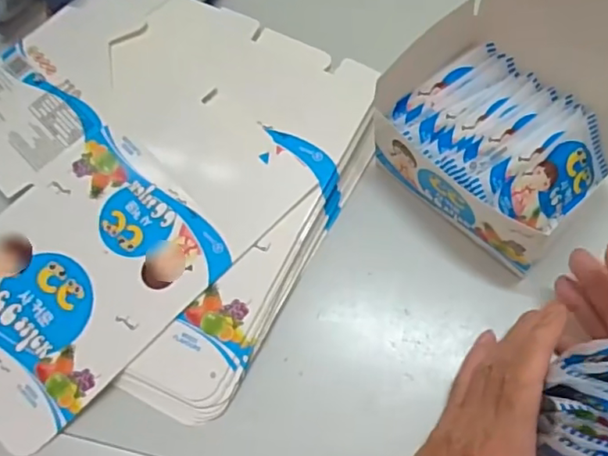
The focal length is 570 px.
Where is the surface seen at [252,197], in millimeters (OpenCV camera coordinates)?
(-32, -19, 396)

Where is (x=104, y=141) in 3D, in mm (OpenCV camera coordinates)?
(-133, -57, 428)

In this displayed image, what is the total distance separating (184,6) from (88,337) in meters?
0.25

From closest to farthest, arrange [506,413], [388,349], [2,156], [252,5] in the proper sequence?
[506,413] → [388,349] → [2,156] → [252,5]

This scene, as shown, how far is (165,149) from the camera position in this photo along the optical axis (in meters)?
0.42

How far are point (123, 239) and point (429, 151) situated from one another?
8.30 inches

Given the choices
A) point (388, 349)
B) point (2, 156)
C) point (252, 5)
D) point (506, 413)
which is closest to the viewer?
point (506, 413)

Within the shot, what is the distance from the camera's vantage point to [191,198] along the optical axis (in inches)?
15.86

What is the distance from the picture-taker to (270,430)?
375 mm

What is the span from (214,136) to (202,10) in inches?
4.30

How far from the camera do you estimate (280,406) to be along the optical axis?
1.239ft

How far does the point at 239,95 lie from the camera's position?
1.398 feet

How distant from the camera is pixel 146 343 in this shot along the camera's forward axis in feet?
1.26

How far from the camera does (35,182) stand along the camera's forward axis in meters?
0.43

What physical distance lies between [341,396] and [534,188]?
19.0 cm

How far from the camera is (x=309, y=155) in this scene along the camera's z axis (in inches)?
15.86

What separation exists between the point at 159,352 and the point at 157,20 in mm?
247

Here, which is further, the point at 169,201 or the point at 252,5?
the point at 252,5

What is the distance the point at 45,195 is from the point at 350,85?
0.721ft

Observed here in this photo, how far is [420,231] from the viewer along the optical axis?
0.41 metres

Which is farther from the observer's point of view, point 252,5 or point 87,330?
point 252,5

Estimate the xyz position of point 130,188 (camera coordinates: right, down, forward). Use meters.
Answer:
(-0.113, -0.024, 0.414)

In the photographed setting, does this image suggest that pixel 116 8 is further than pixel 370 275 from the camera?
Yes
